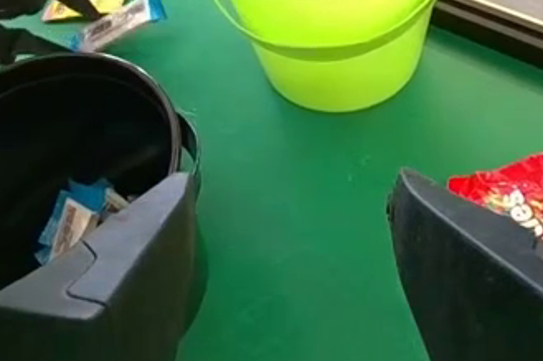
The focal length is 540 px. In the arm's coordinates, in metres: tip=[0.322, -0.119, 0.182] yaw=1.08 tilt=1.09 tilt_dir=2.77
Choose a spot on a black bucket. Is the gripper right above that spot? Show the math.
Black bucket: at (9, 168)
Where the gripper would land: below the picture
Gap right in the picture ≈ -0.175 m
Gap up in the picture ≈ 0.111 m
Picture right, in the arm's axes = (cos(yaw), sin(yaw)) = (cos(1.08), sin(1.08)) = (0.471, 0.882)
Picture up, in the arm's axes = (-sin(yaw), cos(yaw)) = (-0.882, 0.471)
Move = gap right × picture right + gap up × picture up = -0.175 × (0.471, 0.882) + 0.111 × (-0.882, 0.471) = (-0.180, -0.102) m
Target = tip + move = (0.322, -0.119) + (-0.180, -0.102) = (0.142, -0.221) m
Distance to move = √((-0.180)² + (-0.102)²) = 0.207 m
Lined up (within 0.02 m)? 0.207 ≥ 0.02, so no
